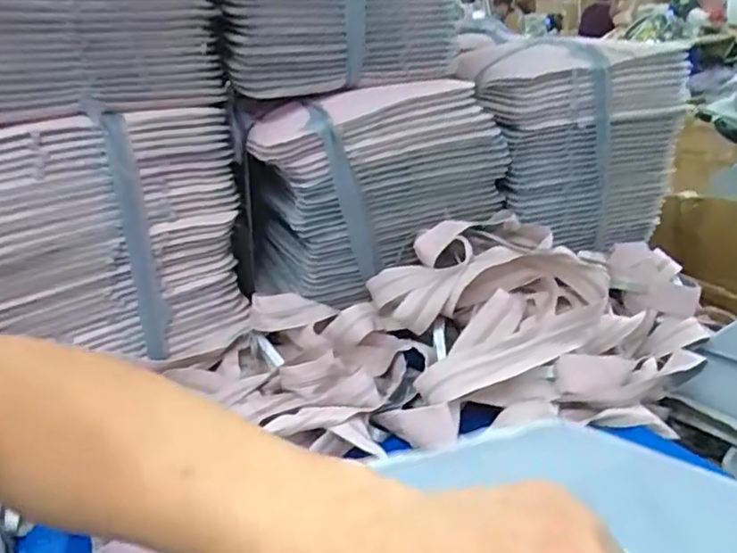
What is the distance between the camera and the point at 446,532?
0.744 ft

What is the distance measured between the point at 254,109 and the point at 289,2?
0.428ft

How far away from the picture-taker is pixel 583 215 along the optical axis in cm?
94.3

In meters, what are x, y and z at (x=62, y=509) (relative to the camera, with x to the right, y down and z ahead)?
(-0.135, 0.103, 0.279)

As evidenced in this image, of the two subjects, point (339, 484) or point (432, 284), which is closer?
point (339, 484)

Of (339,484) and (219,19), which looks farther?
(219,19)

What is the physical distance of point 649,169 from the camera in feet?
3.180

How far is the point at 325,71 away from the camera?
0.778 m

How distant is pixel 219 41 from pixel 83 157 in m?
0.203

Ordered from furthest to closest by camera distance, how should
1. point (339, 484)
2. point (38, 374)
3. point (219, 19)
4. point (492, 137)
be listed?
1. point (492, 137)
2. point (219, 19)
3. point (38, 374)
4. point (339, 484)

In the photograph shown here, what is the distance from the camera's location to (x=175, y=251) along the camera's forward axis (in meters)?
0.720

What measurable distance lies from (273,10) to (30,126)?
29.3cm

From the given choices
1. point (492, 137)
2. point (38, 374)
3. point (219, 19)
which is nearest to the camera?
point (38, 374)

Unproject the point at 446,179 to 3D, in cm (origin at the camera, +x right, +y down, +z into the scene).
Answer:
(10.3, -12.8, 83.7)

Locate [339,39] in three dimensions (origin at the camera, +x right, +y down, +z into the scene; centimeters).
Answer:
(-3.5, -28.9, 77.3)

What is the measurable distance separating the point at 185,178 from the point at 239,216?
0.075 meters

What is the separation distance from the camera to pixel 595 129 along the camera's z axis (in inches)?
35.79

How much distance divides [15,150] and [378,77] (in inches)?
17.03

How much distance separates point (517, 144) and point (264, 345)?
0.442m

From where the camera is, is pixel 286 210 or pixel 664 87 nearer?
pixel 286 210

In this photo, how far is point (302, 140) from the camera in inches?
28.33

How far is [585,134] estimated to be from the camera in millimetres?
904

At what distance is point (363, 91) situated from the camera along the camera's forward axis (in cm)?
82.3
